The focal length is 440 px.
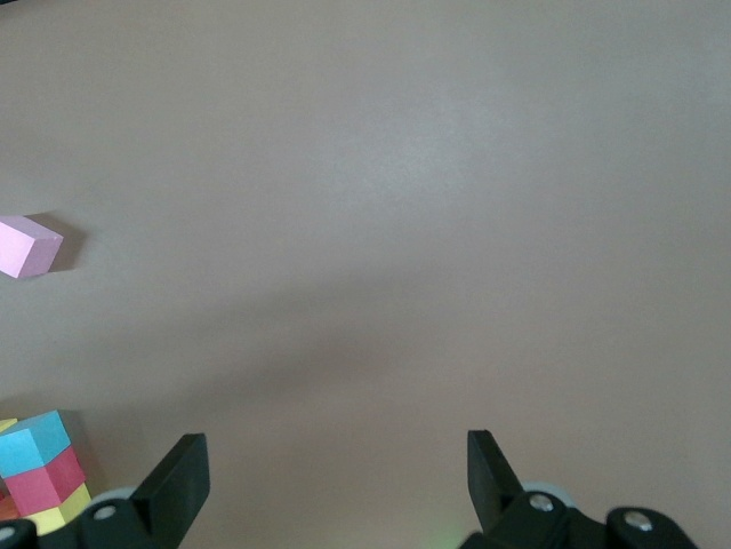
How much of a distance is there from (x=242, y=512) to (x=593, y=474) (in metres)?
0.55

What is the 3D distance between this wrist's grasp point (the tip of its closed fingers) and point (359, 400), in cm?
51.7

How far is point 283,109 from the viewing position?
1.993 ft

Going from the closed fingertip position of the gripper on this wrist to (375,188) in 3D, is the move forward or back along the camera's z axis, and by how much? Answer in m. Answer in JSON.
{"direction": "forward", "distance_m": 0.460}

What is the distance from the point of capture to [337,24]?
594 mm

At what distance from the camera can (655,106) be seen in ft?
2.02

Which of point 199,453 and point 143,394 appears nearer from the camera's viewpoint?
point 199,453

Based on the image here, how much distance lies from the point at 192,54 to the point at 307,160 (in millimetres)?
210

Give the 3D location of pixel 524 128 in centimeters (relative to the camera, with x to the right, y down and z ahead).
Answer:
(22.0, -20.7, 61.7)

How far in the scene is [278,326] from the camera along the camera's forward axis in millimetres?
648

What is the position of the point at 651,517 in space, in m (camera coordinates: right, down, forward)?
(0.061, 0.052, 0.094)

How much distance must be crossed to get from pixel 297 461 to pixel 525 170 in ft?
1.80

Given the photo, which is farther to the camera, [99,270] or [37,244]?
[99,270]

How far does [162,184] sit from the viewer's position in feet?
2.03

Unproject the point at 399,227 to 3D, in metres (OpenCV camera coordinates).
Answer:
(0.044, -0.070, 0.632)

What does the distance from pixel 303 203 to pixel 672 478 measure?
2.343ft

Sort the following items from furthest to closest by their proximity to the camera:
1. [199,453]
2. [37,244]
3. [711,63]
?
[711,63] > [37,244] > [199,453]

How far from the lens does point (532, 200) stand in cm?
63.0

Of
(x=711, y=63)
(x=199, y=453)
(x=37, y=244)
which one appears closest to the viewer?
(x=199, y=453)

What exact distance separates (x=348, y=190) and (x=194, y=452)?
51.8cm

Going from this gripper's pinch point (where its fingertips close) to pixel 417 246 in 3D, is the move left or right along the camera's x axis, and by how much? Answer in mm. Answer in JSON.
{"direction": "right", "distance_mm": 81}

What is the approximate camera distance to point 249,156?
61.5 centimetres

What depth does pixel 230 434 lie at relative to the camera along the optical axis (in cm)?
66.8

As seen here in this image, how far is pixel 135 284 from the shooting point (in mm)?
635

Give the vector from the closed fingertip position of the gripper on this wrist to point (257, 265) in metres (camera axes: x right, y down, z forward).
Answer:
(-0.148, -0.075, 0.472)

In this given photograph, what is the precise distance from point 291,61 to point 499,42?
0.28 meters

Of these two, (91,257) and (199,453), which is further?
(91,257)
